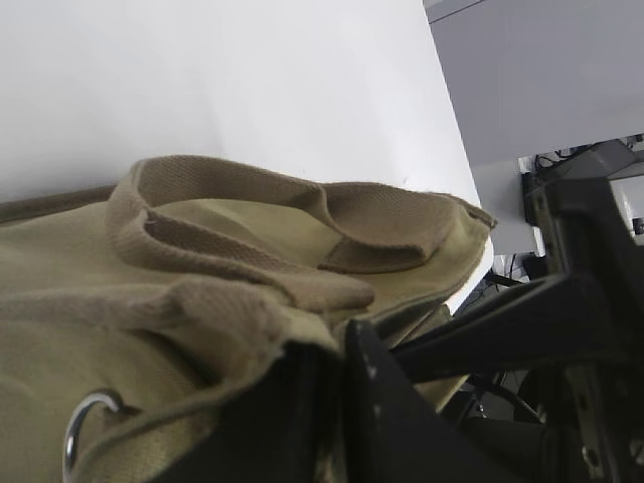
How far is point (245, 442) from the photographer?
0.228 ft

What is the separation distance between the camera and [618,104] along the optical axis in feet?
4.003

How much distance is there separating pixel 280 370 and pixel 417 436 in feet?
0.091

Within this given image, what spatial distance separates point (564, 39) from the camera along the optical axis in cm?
123.9

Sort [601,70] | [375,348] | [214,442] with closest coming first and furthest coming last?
[214,442] → [375,348] → [601,70]

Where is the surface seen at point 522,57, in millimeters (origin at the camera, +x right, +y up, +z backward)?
(525, 438, -1307)

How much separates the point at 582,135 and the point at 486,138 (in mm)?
242

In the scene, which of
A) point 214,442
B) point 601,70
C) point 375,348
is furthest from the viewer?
point 601,70

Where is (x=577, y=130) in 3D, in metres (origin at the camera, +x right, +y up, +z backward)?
(0.660, 0.246, -1.294)

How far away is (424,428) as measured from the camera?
0.243 ft

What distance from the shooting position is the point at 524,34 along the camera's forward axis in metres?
1.288

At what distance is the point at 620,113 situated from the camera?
122.5 centimetres

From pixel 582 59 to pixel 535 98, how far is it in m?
0.136

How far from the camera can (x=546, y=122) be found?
1.328m

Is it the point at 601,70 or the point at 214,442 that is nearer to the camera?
the point at 214,442

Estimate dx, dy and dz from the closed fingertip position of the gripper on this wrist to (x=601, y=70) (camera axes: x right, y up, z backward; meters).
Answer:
(0.676, 0.410, -1.096)

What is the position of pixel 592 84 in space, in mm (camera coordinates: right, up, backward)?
(668, 349, -1236)

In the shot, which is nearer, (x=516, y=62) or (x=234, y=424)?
(x=234, y=424)

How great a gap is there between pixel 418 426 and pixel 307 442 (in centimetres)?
1.7

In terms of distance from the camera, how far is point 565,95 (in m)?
1.279

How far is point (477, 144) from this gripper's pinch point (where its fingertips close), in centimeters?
142.3

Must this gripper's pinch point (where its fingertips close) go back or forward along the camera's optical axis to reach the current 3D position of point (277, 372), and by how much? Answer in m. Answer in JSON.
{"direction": "back", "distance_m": 0.027}

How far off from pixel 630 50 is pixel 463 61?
0.399 meters

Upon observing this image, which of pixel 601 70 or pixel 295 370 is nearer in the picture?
pixel 295 370

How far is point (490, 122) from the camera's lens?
4.603 ft
